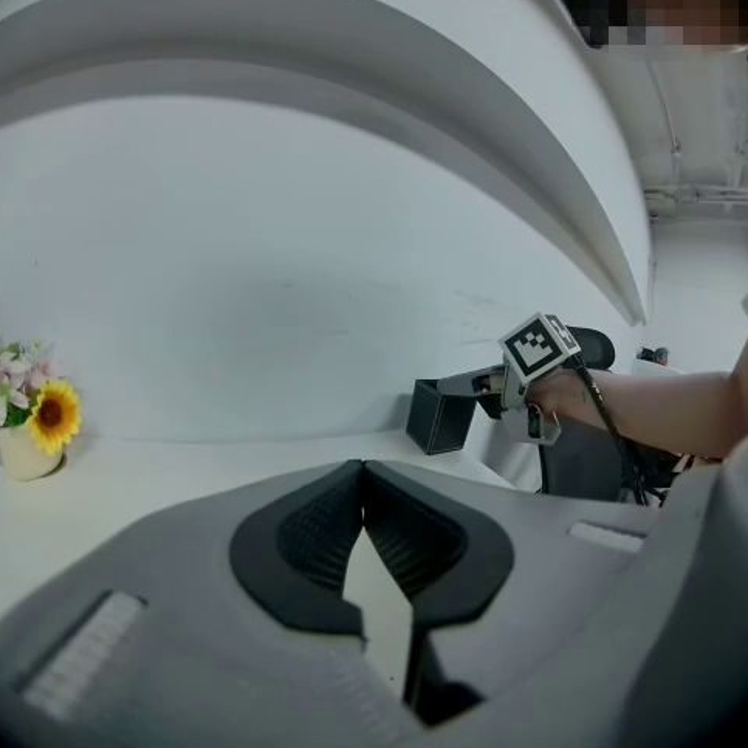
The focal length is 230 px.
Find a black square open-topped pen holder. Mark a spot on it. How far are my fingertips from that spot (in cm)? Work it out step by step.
Where the fingertips would meet: pixel (376, 456), depth ~ 11.0 cm
Black square open-topped pen holder: pixel (439, 426), depth ~ 38.1 cm
Ahead = object depth - fingertip depth = 38.1 - 11.0 = 27.1 cm
Right of the fingertips ~ 12.7 cm
Down from the fingertips ~ 8.1 cm
Straight-line distance = sqrt(ahead**2 + right**2 + down**2) = sqrt(27.1**2 + 12.7**2 + 8.1**2) = 31.0 cm
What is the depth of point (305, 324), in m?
0.366
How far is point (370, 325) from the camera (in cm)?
41.4
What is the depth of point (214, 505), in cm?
6.1
